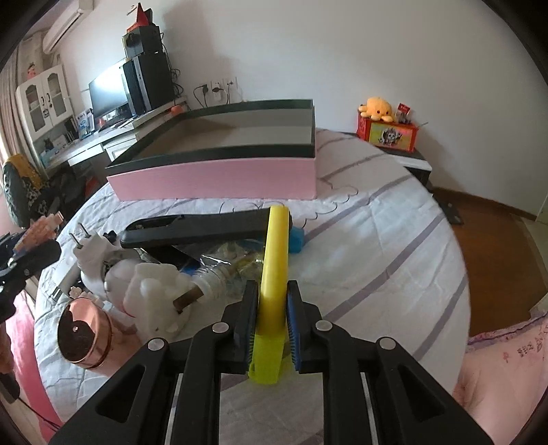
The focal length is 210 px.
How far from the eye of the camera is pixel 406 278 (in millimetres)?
131

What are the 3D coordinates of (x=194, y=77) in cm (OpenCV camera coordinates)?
(-47.7, -100.0, 101.1)

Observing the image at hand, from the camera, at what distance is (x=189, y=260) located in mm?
155

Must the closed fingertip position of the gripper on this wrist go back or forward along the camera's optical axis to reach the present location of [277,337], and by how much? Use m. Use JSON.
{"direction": "back", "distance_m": 0.039}

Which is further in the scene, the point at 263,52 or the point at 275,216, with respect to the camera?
the point at 263,52

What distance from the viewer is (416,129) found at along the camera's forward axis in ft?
2.726

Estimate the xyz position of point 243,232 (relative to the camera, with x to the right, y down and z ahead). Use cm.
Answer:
(-1.8, -0.1, 14.9)

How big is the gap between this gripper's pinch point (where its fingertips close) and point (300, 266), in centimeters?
3.4

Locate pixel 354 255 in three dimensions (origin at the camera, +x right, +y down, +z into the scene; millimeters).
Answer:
(65, 16, 151)

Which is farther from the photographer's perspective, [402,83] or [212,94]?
[212,94]

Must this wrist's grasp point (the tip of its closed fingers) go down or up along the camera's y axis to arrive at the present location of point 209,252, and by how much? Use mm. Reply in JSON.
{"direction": "up", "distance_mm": 23}

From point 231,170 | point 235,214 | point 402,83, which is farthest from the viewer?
point 402,83

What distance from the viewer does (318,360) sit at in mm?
61

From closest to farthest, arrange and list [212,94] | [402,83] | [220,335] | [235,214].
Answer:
[220,335] → [235,214] → [402,83] → [212,94]

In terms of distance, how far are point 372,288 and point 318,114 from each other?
1.253 m

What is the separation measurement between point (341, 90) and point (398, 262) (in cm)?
122.1

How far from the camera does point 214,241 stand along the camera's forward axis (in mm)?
156

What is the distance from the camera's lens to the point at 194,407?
38 millimetres

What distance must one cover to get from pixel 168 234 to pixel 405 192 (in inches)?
9.52

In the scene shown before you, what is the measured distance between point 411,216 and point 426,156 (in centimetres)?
141.8

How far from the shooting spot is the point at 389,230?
0.164 metres

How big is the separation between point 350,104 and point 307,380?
1.325 m

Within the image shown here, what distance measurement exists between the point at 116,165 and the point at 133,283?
0.206 m

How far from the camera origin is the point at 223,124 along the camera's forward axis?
1.240 ft

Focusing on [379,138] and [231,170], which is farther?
[379,138]

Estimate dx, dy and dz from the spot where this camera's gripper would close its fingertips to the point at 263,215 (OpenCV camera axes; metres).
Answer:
(-0.006, -0.051, 0.026)

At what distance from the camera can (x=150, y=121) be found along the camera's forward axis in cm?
87.5
